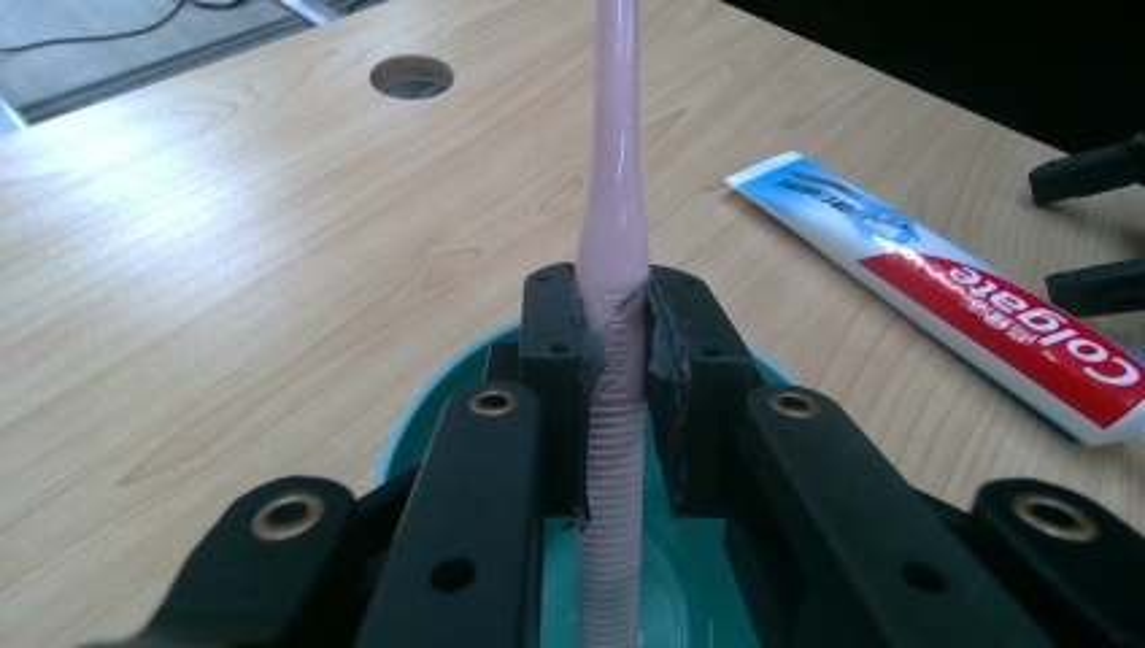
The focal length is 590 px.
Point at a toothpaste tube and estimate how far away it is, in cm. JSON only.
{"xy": [1059, 365], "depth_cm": 22.3}
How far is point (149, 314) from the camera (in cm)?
22.9
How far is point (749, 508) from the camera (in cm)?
7.6
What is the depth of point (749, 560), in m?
0.075
